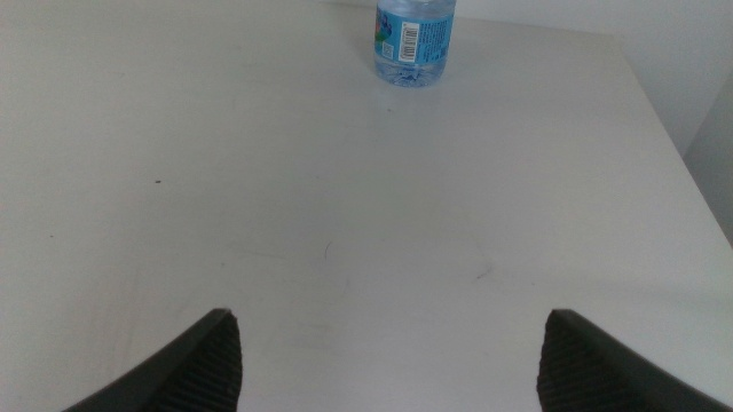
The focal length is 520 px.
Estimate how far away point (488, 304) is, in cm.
29.1
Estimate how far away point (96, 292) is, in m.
0.278
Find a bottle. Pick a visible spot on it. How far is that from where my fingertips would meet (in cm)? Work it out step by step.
Where the fingertips would meet: pixel (395, 343), depth ≈ 11.9 cm
Bottle: pixel (414, 21), depth ≈ 43.4 cm
Forward = object depth - fingertip depth = 43.4 - 11.9 = 31.5 cm
Right of the fingertips ≈ 3.3 cm
Down from the fingertips ≈ -18.6 cm
Distance = √(forward² + right² + down²) = √(31.5² + 3.3² + (-18.6)²) = 36.7 cm
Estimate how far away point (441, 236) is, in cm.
33.0
